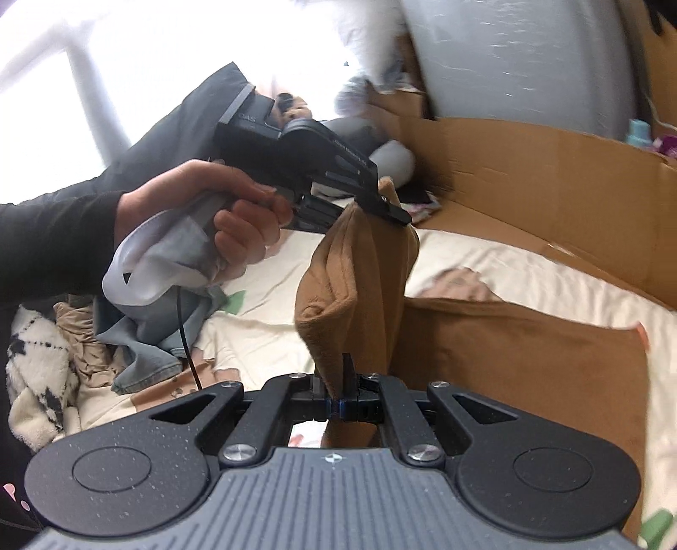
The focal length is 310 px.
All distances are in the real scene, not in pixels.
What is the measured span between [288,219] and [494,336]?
294mm

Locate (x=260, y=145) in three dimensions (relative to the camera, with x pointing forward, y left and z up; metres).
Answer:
(0.221, 0.059, 0.109)

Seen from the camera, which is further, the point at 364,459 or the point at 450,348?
the point at 450,348

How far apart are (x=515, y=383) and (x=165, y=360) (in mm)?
543

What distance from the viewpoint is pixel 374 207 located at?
25.3 cm

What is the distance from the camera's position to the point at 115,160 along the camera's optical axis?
62.4 cm

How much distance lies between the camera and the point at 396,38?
1.872ft

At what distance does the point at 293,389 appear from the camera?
0.307ft

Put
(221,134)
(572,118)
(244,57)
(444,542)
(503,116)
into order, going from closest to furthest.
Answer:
(444,542) < (221,134) < (572,118) < (503,116) < (244,57)

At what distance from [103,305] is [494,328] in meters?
0.754

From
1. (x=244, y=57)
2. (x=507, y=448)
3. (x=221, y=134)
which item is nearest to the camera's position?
(x=507, y=448)

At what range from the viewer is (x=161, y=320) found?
534 mm

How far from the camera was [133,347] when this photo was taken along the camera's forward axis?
0.470 m

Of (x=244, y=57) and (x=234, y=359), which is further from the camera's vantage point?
(x=244, y=57)

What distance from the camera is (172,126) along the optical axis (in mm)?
657

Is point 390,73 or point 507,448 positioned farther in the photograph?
point 390,73

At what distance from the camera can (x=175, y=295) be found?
1.850 ft

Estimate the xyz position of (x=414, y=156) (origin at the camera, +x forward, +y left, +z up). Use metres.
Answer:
(0.741, -0.201, 0.334)

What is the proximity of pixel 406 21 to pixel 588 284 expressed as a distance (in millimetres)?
692

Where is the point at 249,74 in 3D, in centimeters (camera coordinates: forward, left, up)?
(72.4, 25.0, 60.6)

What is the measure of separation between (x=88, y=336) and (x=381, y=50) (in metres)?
0.958

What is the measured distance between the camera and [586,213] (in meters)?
0.377

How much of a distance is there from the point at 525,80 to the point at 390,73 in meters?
0.339
